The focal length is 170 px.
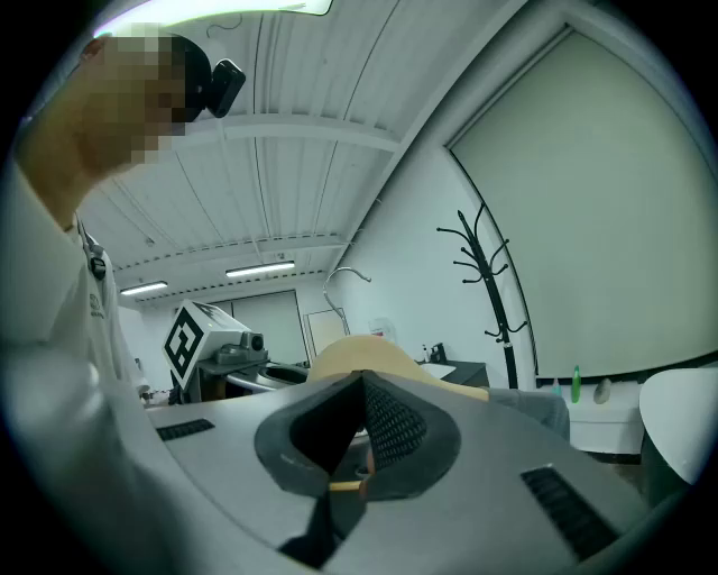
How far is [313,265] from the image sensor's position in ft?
13.231

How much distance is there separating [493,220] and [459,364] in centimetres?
117.2

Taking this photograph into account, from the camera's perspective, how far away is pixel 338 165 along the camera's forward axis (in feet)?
5.107

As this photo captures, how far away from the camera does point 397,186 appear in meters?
1.678

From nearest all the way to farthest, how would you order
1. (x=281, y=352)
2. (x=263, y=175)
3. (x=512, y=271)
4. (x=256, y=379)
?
(x=256, y=379) → (x=512, y=271) → (x=263, y=175) → (x=281, y=352)

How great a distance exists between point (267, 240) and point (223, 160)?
1529 mm

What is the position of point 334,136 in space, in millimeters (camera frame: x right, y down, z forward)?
(-203, -1188, 1078)

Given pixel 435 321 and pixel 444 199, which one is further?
pixel 435 321

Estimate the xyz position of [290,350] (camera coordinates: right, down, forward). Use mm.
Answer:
(-1767, 1620, 3922)

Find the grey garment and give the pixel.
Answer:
[536,407]

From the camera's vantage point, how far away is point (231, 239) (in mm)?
2193

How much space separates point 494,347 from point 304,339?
4007 millimetres

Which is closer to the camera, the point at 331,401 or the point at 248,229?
the point at 331,401

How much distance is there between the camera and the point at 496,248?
0.953 meters

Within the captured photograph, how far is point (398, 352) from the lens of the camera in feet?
0.473

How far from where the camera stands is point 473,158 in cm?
101.2

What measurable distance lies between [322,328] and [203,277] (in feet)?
9.617

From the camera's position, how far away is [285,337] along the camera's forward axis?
3.985m
